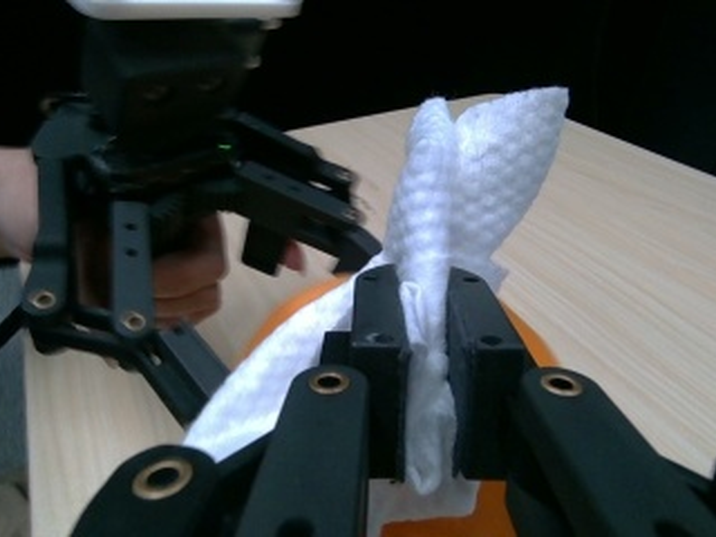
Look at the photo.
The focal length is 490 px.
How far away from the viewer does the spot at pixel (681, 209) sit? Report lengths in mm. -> Roughly 428mm.
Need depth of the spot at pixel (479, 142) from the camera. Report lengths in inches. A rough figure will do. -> About 4in from the camera.
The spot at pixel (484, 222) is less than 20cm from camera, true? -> Yes.
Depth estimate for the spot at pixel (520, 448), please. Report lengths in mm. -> I'd say 68mm.
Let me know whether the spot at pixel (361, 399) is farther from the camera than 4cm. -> Yes.
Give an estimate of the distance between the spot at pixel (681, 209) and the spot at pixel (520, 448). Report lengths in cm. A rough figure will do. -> They're about 46cm apart.
